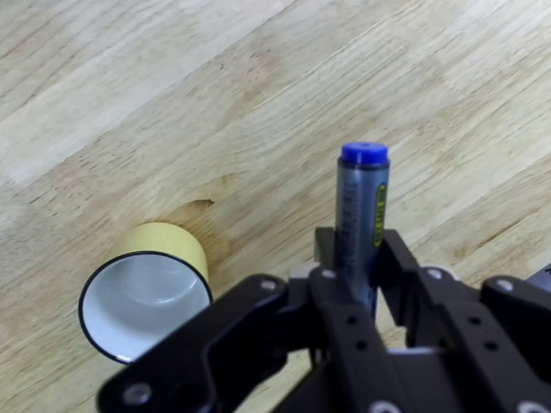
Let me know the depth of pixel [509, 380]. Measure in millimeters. 76 mm
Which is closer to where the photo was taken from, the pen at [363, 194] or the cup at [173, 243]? the pen
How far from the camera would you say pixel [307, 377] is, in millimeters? 90 mm
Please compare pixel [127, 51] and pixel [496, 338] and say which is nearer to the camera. pixel [496, 338]
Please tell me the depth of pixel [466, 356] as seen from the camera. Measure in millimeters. 85 mm
